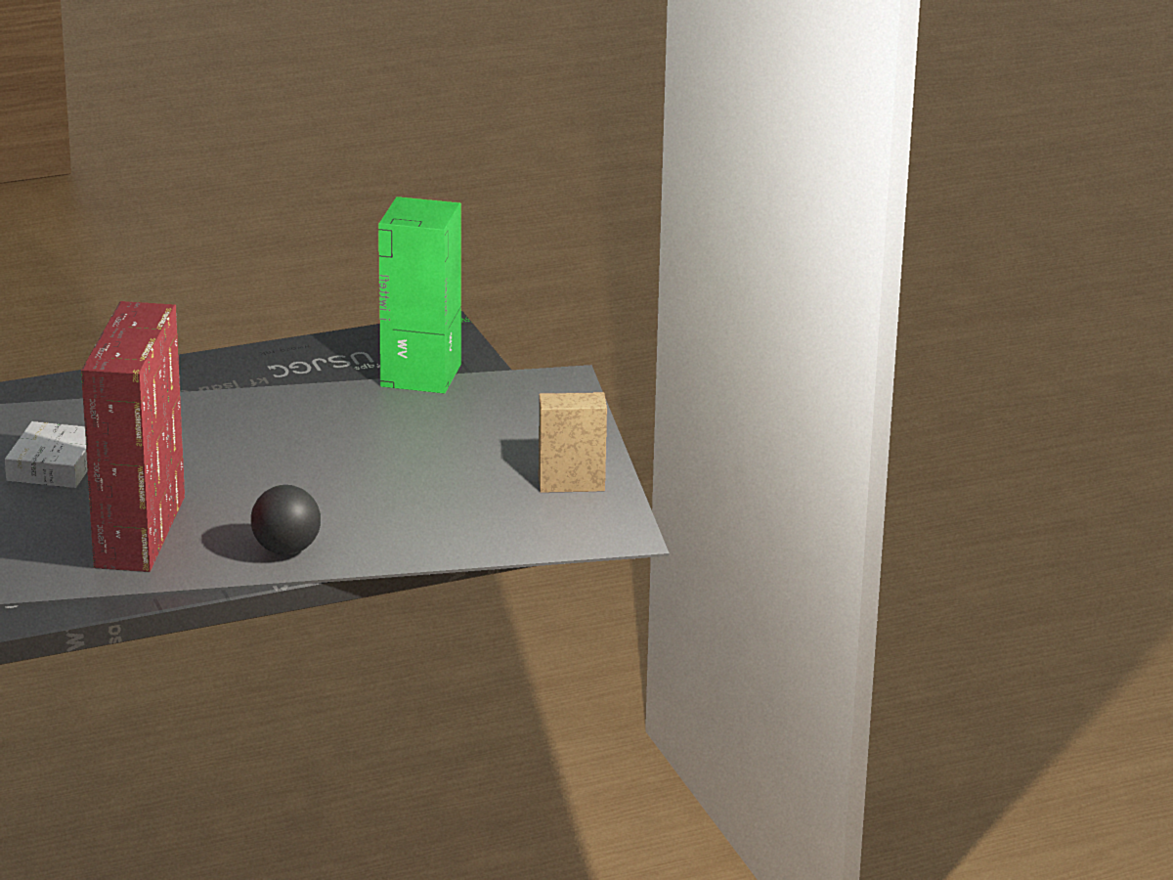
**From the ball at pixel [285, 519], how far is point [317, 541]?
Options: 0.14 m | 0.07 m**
0.07 m

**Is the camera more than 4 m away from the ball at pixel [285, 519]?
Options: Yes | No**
No

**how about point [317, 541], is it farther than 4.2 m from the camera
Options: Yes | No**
No

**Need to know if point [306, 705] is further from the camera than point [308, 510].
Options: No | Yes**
Yes

